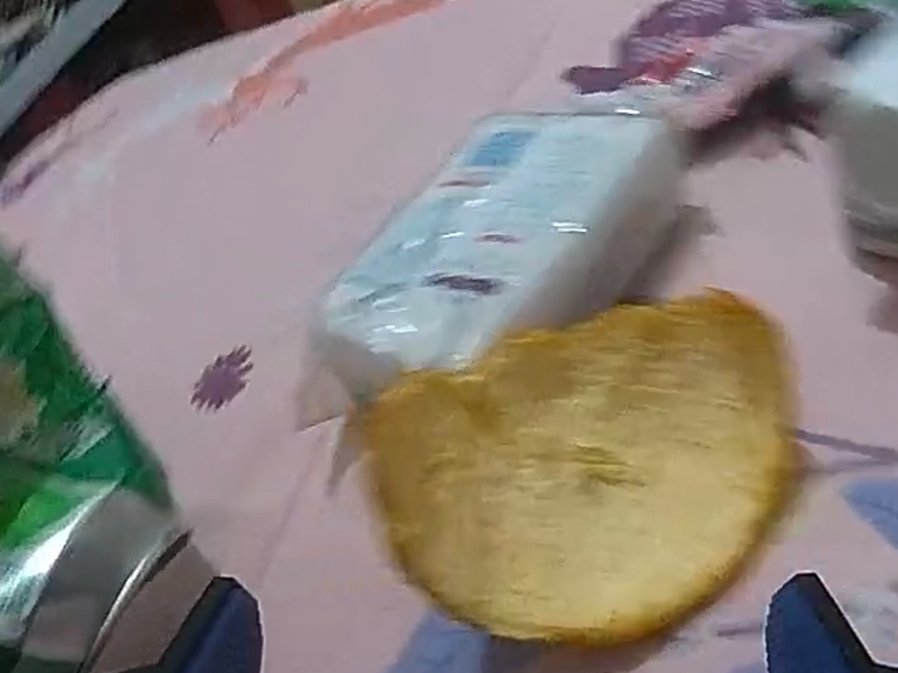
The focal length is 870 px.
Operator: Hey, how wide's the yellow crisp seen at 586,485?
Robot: About 7.9 centimeters
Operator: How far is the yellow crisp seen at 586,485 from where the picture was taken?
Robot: About 15.9 centimeters
